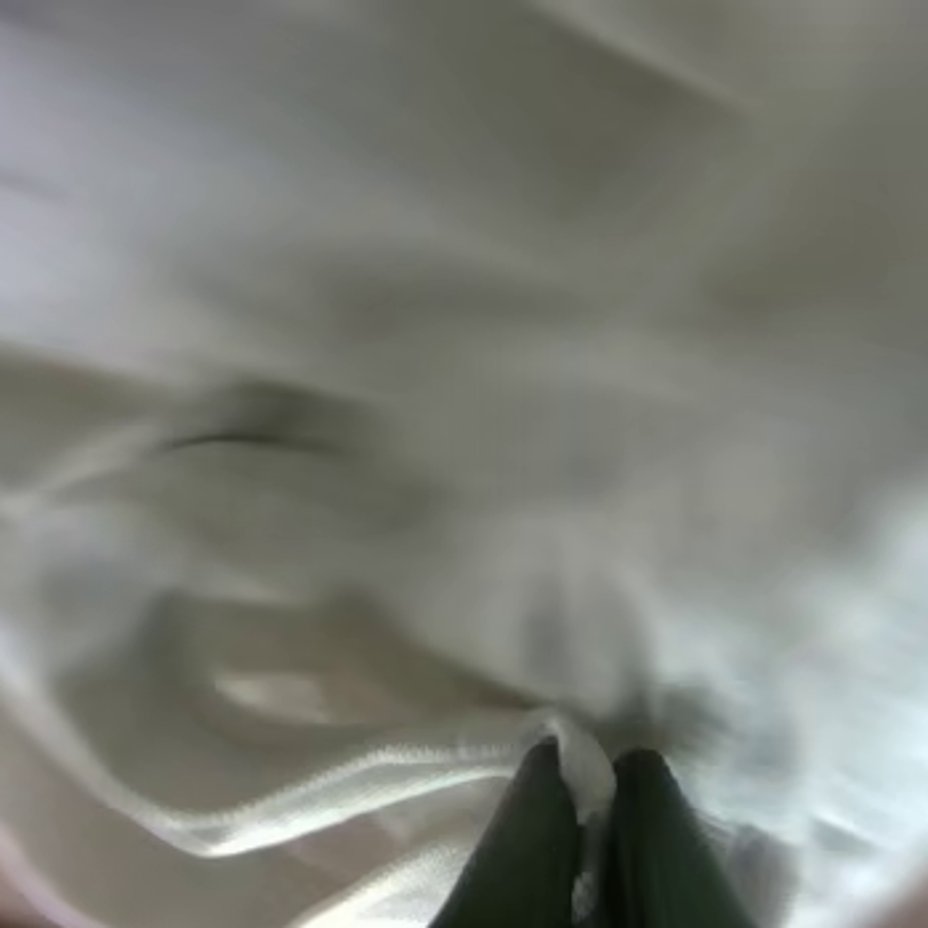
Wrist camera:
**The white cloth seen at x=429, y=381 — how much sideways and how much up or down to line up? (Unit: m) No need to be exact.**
Approximately 0.02 metres left and 0.04 metres up.

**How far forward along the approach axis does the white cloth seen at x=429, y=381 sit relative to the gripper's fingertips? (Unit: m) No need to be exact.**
It's 0.04 metres.

